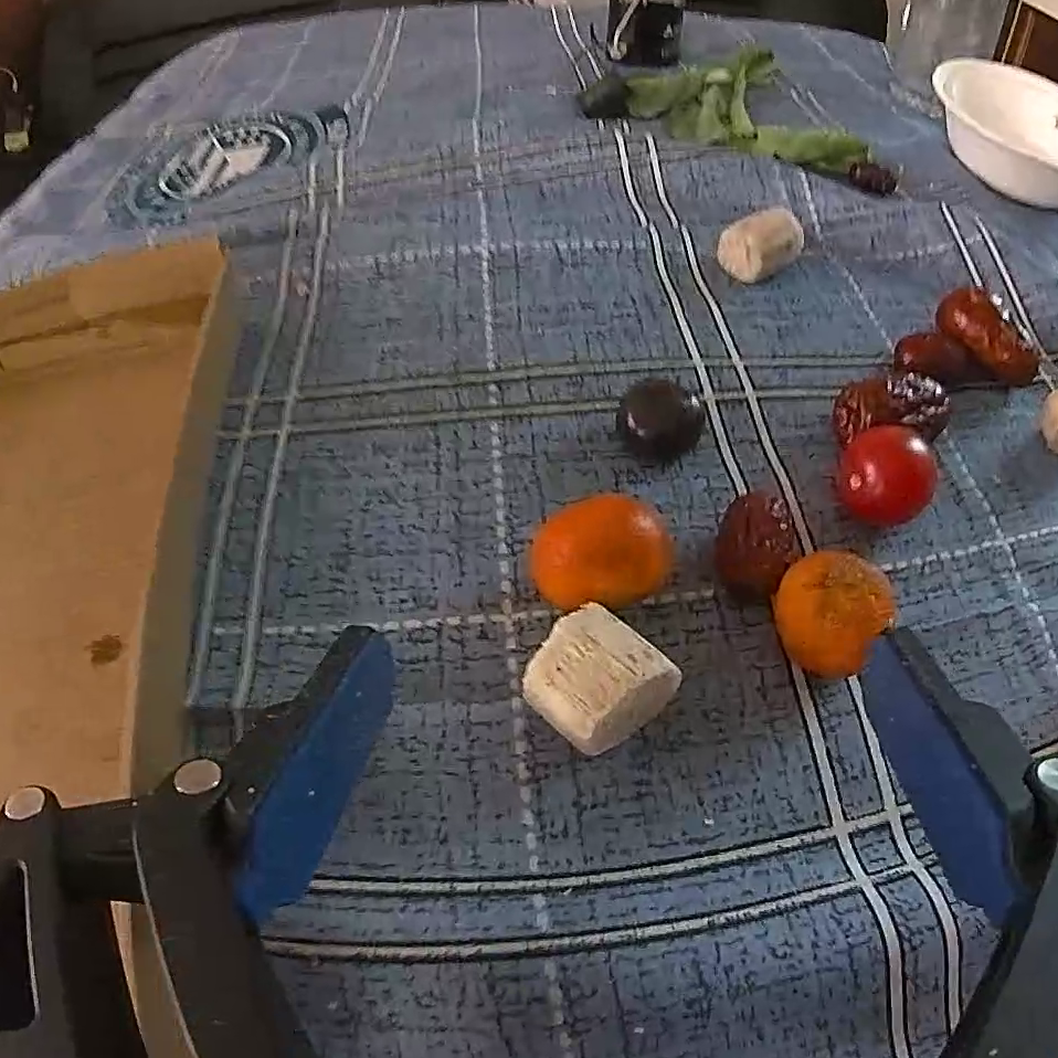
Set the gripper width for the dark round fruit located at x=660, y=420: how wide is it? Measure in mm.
26 millimetres
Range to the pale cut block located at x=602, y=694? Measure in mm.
129 millimetres
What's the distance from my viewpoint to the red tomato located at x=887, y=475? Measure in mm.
181 millimetres
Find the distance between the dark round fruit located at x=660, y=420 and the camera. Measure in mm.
199 millimetres
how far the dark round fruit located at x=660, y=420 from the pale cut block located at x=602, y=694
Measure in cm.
9.1 centimetres
